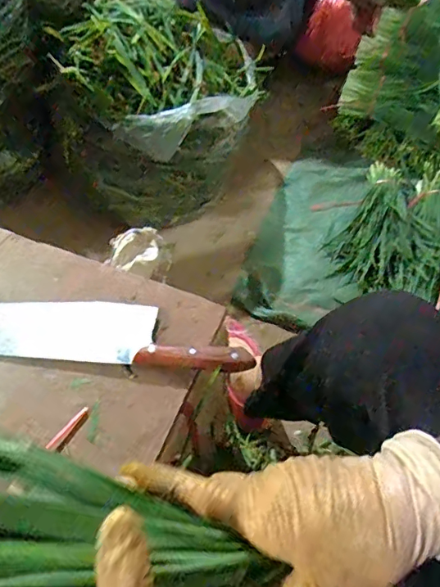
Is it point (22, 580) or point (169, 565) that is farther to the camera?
point (169, 565)

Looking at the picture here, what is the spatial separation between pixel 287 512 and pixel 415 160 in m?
1.336

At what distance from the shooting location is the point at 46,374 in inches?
19.33

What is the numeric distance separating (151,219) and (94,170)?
16.7 centimetres

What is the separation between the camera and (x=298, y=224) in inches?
47.14

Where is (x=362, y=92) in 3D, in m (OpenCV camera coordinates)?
(0.439, -0.619, 1.439)

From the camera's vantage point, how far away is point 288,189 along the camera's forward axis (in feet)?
4.234

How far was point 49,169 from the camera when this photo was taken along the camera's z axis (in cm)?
110.0

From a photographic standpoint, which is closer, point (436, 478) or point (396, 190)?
point (436, 478)

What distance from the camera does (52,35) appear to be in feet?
3.194

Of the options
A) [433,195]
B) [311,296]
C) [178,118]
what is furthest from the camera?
[433,195]

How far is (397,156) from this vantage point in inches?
54.85

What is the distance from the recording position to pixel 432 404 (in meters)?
0.478

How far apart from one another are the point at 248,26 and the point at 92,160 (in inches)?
28.59

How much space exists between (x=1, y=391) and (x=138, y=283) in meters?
0.184

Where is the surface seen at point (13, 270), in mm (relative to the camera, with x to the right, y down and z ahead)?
(-243, -28, 579)

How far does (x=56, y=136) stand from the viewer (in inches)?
41.73

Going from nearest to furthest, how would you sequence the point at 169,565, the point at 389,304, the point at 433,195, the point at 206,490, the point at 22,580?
the point at 22,580 → the point at 169,565 → the point at 206,490 → the point at 389,304 → the point at 433,195

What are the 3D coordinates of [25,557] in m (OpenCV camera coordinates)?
(-0.086, 0.117, 0.223)

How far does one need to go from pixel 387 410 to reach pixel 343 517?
0.916 feet

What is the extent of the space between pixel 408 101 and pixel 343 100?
193mm

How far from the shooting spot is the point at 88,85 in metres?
0.957

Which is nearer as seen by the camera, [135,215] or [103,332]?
[103,332]
